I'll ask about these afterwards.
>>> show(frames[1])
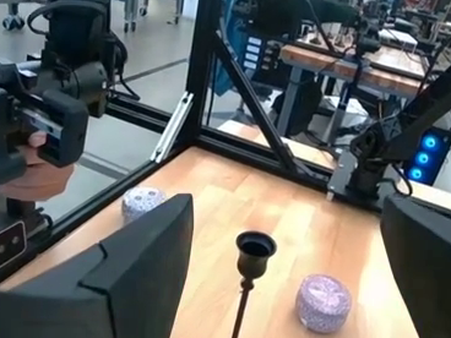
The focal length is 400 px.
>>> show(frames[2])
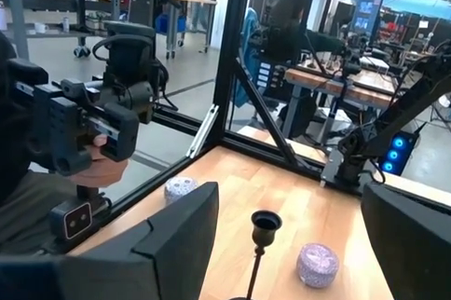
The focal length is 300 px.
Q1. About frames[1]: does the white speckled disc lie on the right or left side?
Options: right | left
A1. right

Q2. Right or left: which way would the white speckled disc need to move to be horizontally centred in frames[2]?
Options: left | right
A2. left

